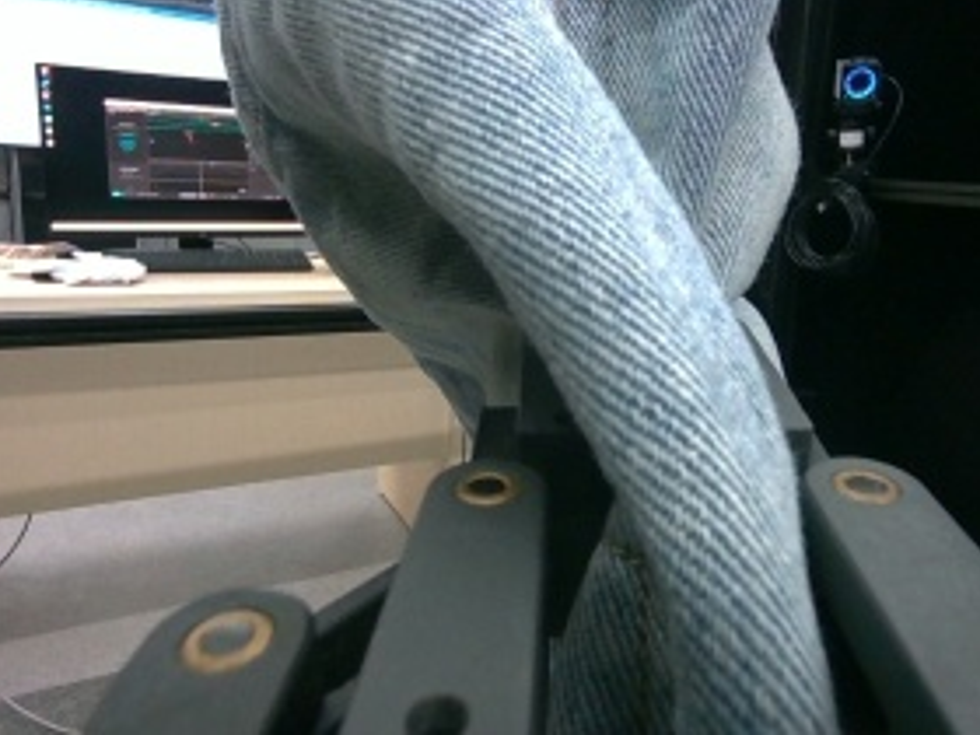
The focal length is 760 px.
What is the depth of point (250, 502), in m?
2.283
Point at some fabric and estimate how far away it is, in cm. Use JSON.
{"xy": [512, 103], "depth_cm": 7.0}
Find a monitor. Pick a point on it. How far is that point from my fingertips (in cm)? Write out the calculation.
Where the fingertips would meet: pixel (635, 360), depth ≈ 11.2 cm
Monitor: pixel (152, 173), depth ≈ 168.9 cm
Forward = object depth - fingertip depth = 168.9 - 11.2 = 157.7 cm
Right of the fingertips ≈ -93.1 cm
Down from the fingertips ≈ -32.4 cm
Distance = √(forward² + right² + down²) = √(157.7² + (-93.1)² + (-32.4)²) = 186.0 cm
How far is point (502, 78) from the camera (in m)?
0.071
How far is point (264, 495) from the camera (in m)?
2.343
